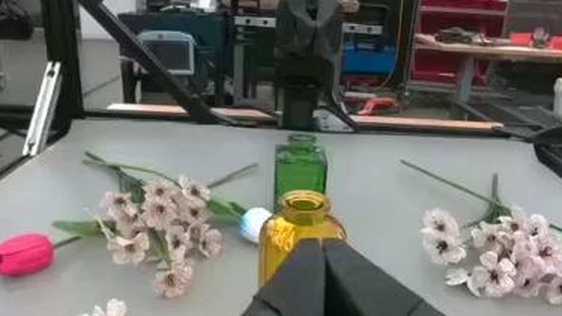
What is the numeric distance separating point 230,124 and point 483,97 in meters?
2.954

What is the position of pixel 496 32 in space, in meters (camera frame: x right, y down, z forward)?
(1.742, -1.011, 3.950)

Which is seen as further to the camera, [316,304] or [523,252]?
[523,252]

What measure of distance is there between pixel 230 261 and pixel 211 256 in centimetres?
1.9

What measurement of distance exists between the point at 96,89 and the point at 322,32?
3.863 m

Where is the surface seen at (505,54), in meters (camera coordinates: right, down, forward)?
(1.305, -0.596, 2.836)

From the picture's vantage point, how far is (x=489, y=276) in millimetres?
395

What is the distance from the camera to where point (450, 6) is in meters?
3.996

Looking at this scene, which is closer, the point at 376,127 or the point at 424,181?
the point at 424,181

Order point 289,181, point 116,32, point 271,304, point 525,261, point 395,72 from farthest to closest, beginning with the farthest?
1. point 395,72
2. point 116,32
3. point 289,181
4. point 525,261
5. point 271,304

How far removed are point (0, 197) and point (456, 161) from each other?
1.884 ft

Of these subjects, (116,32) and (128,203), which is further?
(116,32)

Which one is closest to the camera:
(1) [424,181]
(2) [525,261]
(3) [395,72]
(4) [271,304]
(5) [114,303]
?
(4) [271,304]

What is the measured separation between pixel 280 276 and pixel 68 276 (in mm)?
366

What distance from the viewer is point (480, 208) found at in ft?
1.811

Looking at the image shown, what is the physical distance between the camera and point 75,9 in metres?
0.721

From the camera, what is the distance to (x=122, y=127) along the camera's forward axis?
0.744 metres

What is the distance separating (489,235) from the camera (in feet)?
1.394

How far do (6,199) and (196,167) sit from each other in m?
0.216

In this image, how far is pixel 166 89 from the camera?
2.447 feet

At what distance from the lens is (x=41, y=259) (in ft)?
1.304

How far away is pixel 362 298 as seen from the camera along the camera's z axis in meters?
0.074

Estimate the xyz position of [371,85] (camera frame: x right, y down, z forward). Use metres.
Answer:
(0.766, -0.611, 4.125)
